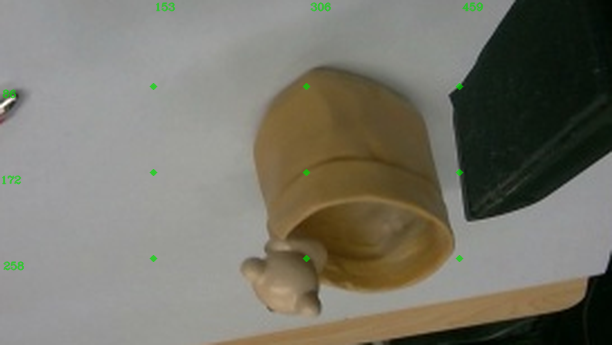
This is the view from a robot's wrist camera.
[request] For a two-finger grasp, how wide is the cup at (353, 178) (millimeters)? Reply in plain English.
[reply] Somewhere near 72 mm.
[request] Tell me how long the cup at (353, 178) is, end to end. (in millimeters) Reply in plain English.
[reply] Around 108 mm long.
